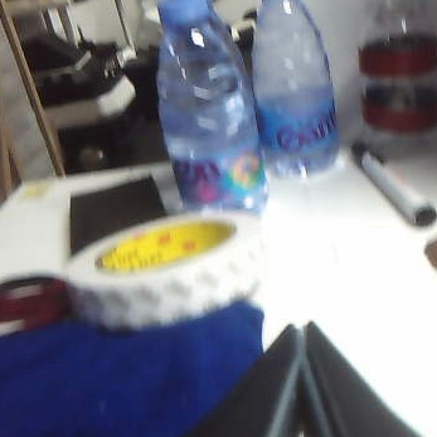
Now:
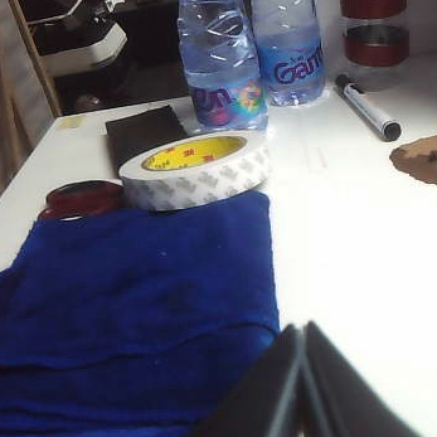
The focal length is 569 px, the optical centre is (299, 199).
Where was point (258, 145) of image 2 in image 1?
[252, 234]
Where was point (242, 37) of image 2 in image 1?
[237, 98]
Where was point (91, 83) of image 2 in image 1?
[95, 136]
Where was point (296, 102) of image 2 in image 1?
[303, 174]
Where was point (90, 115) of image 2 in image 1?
[59, 183]
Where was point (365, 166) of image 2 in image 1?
[392, 262]
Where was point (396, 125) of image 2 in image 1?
[431, 211]
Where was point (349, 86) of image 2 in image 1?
[368, 155]
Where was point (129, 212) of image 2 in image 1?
[71, 327]
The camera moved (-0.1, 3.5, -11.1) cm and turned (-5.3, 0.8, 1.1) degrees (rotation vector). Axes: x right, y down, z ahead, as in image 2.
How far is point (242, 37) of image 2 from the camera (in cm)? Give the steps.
Same point in image 1: (237, 98)
Lens distortion: small
Without the rotation = (237, 98) rotated by (5.3, -0.8, -1.1) degrees = (225, 44)
Shift in x = 225 - 242 = -17 px
Pixels from centre = 225 - 299 = -74 px
Depth = (focal length * move right - pixels from centre * move ahead) / shift = (569 * (-0.1) - (-74) * (-11.1)) / (-17) = (-56.9 - 821.4) / (-17) = -878.3 / (-17) = 51.7 cm
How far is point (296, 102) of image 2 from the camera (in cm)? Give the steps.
Same point in image 1: (303, 174)
Lens distortion: small
Without the rotation = (303, 174) rotated by (5.3, -0.8, -1.1) degrees = (294, 121)
Shift in y = 121 - 102 = 19 px
Pixels from centre = 121 - 199 = -78 px
Depth = (focal length * move down - pixels from centre * move ahead) / shift = (569 * 3.5 - (-78) * (-11.1)) / 19 = (1991.5 - 865.8) / 19 = 1125.7 / 19 = 59.2 cm
